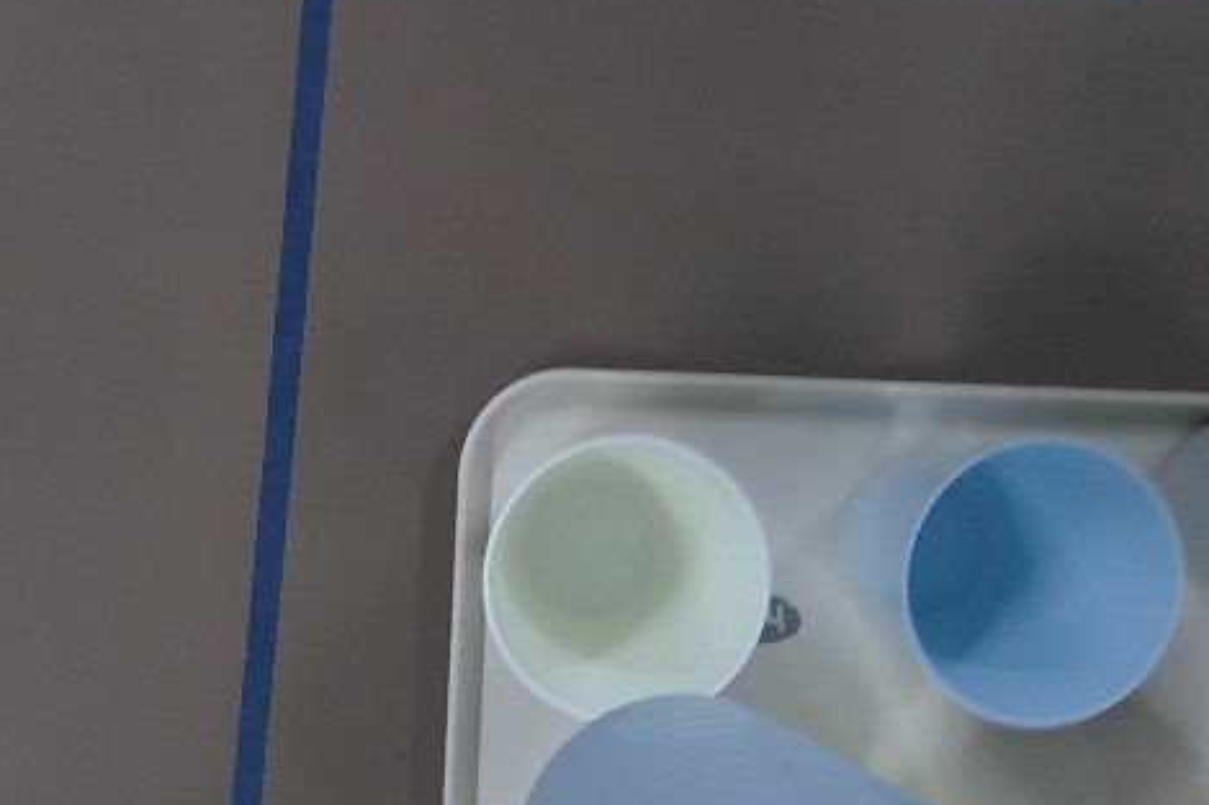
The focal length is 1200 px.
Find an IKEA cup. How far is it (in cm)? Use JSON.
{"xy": [628, 551], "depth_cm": 40.0}
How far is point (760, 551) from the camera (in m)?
0.320
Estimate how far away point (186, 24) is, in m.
0.399
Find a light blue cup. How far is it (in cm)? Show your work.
Location: (1027, 564)
Endpoints: (991, 450), (1050, 727)
Size in the image = √((1050 - 991)² + (727 - 450)²) = 283 px
Physical size ≈ 8.7 cm
Depth = focal length × physical size / size in the image = 1200 × 8.7 / 283 = 36.9 cm
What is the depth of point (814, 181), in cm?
40.4
